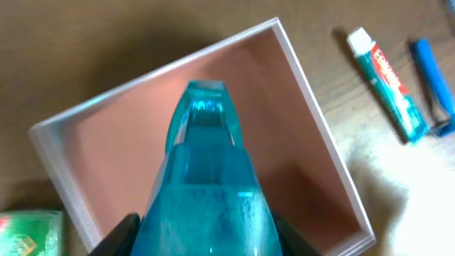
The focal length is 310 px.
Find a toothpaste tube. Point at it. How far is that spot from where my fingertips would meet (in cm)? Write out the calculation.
Where the fingertips would meet: pixel (204, 229), depth ≈ 9.5 cm
Toothpaste tube: pixel (393, 92), depth ≈ 33.3 cm
Forward = object depth - fingertip depth = 33.3 - 9.5 = 23.8 cm
Right of the fingertips ≈ 20.4 cm
Down from the fingertips ≈ -6.4 cm
Distance = √(forward² + right² + down²) = √(23.8² + 20.4² + (-6.4)²) = 32.0 cm
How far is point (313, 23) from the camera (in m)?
0.34
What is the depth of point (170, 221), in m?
0.07
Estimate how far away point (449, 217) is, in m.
0.36
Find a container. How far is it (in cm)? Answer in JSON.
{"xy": [98, 142], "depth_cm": 30.0}
